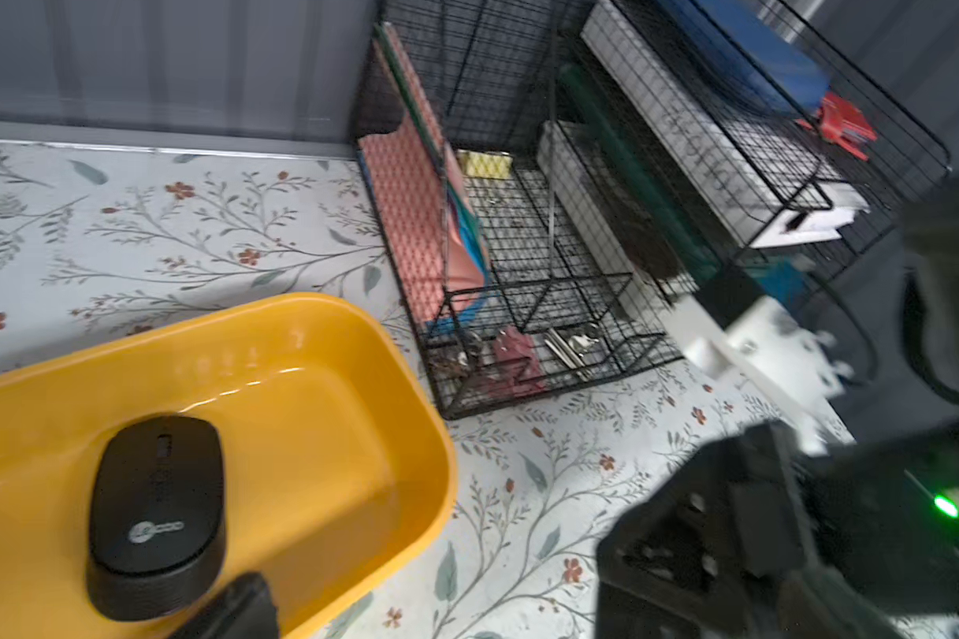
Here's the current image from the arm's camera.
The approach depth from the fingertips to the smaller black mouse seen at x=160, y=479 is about 5 in.
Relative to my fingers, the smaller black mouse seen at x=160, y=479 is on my left.
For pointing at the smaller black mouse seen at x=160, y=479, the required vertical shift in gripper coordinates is down.
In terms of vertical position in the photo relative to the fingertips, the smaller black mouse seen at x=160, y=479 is further up.
